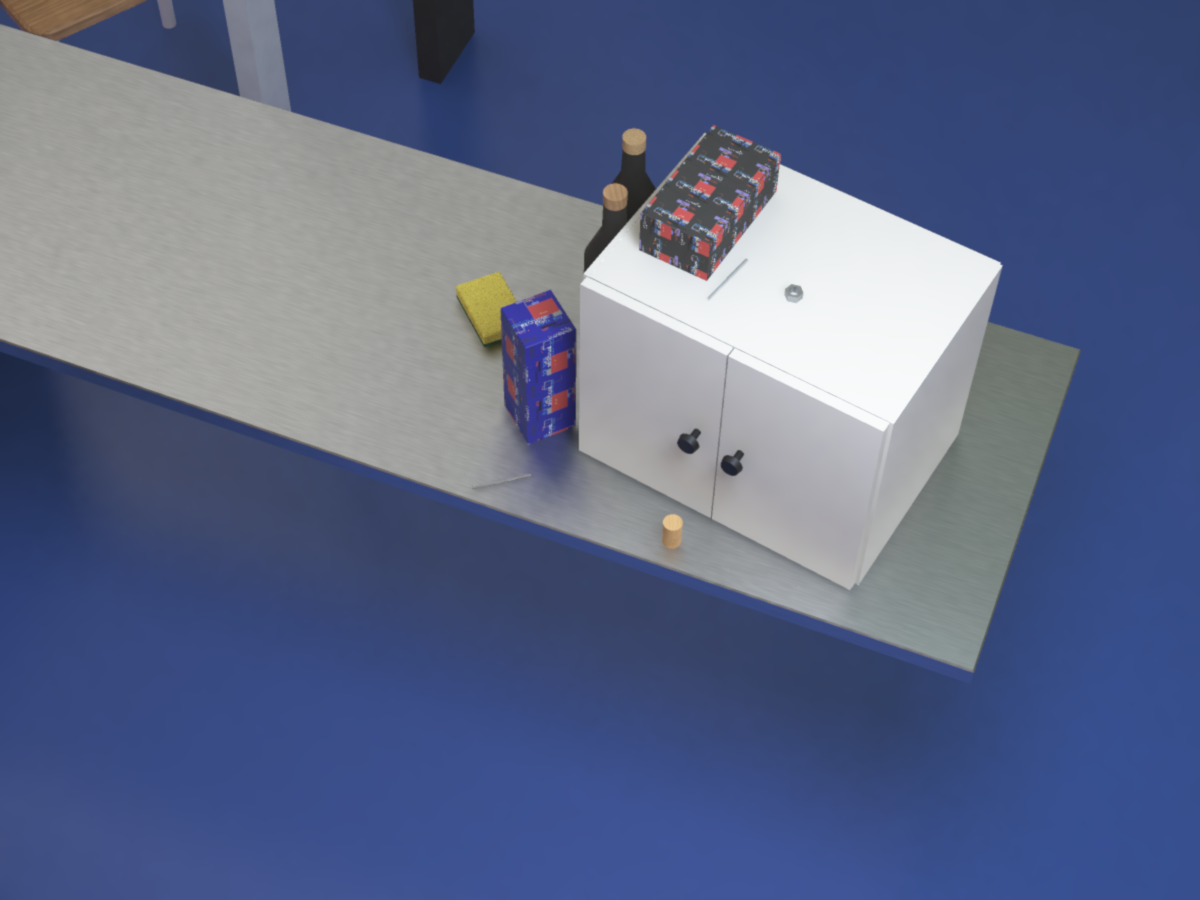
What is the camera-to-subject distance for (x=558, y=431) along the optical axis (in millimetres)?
2576

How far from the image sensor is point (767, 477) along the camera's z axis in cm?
236.4

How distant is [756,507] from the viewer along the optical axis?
95.36 inches

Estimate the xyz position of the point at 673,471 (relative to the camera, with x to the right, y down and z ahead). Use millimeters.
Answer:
(92, 27, 2469)

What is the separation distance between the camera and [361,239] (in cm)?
278.0

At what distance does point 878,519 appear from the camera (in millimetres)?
2362

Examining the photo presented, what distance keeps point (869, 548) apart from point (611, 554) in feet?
1.066

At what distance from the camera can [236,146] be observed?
9.472ft

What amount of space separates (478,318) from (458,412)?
0.146 metres

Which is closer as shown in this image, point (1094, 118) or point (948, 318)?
point (948, 318)

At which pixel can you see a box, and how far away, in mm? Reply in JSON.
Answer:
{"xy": [539, 366], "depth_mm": 2450}

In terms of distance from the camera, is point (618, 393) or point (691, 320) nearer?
point (691, 320)

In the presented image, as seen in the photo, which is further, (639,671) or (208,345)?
(639,671)

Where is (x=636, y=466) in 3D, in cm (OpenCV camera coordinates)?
(4.6, 2.1, 250.9)

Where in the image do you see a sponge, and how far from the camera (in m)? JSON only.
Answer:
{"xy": [485, 305], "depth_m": 2.677}

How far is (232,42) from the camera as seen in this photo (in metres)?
3.494

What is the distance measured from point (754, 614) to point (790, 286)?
1.067 metres

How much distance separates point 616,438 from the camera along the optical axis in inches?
98.01

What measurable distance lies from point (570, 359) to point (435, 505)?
0.957 metres
